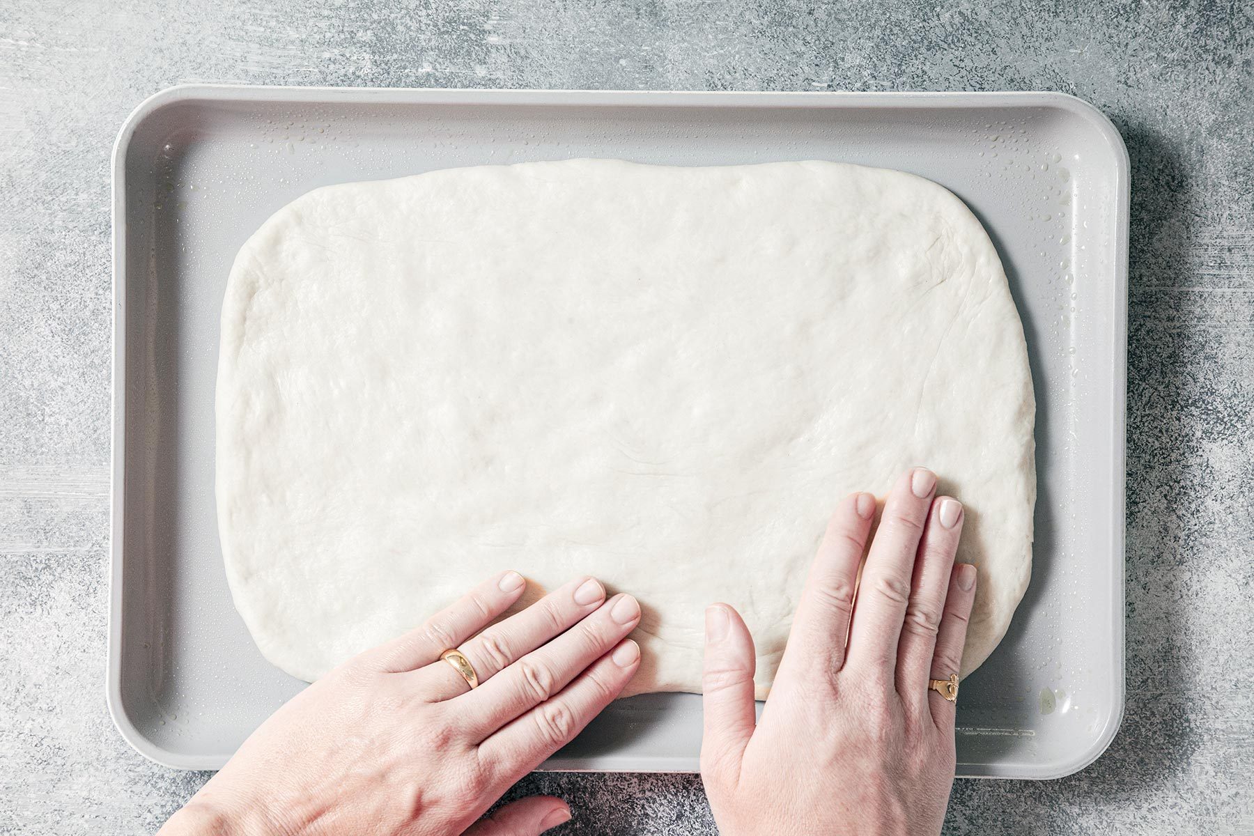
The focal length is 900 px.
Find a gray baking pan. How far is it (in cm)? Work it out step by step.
Location: (409, 132)
Edge pixels: (115, 365), (1124, 373)
Apparent size = √((1124 − 115)² + (373 − 365)²) = 1009 px
True size ≈ 42.3 cm
Distance from the camera = focal length × true size / apparent size = 900 × 42.3 / 1009 = 37.7 cm
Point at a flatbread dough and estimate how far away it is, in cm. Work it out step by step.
Location: (606, 398)
Edge pixels: (217, 429), (1026, 360)
Apparent size = √((1026 − 217)² + (429 − 360)²) = 812 px
True size ≈ 32.7 cm
Distance from the camera = focal length × true size / apparent size = 900 × 32.7 / 812 = 36.2 cm
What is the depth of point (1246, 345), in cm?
38.1
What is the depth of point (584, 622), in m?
0.35
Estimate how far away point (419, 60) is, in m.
0.38
